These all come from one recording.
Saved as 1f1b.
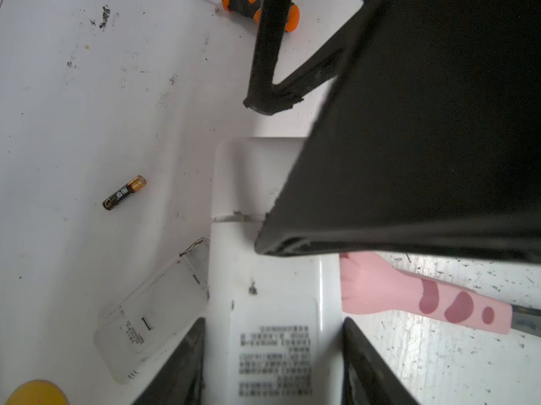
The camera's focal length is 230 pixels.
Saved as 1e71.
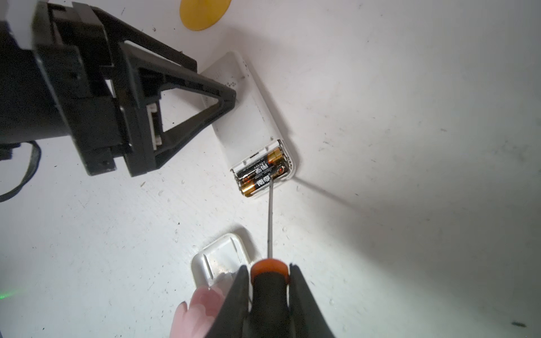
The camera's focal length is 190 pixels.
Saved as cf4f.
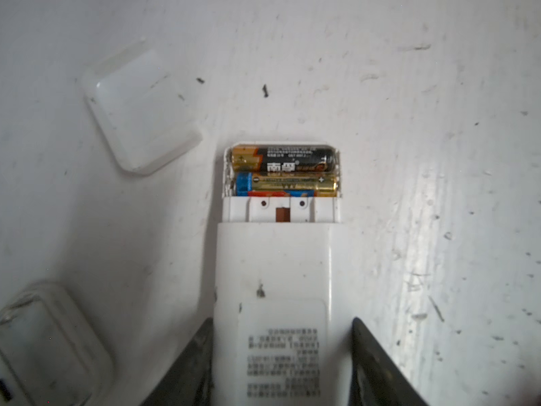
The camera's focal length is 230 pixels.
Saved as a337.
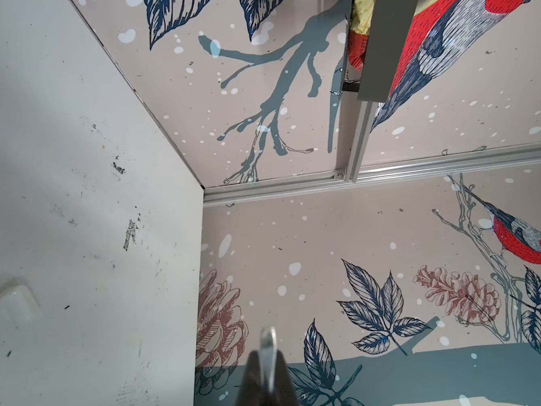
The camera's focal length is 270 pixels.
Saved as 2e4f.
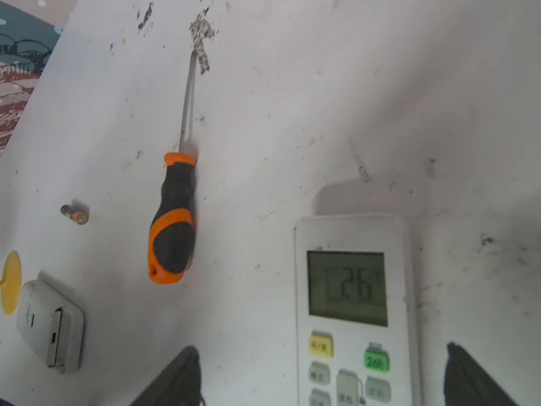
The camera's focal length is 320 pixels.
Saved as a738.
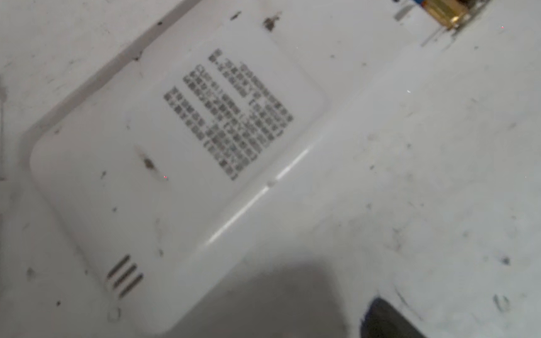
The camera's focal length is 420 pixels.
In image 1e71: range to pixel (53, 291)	0.236m
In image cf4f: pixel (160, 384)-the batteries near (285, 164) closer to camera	pixel (160, 384)
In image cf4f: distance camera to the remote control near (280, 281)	0.085m
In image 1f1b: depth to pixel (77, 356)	0.218m
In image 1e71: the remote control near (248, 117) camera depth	0.166m
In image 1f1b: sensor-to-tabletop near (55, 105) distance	0.250m
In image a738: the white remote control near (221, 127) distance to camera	0.104m
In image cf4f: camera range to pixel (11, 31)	0.129m
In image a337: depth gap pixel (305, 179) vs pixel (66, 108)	0.475m
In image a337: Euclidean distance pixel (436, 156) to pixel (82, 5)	0.817m
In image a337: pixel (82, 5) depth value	0.371m
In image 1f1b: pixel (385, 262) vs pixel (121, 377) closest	pixel (385, 262)
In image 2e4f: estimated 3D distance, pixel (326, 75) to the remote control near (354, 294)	0.103m
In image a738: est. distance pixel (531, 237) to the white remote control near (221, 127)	0.081m
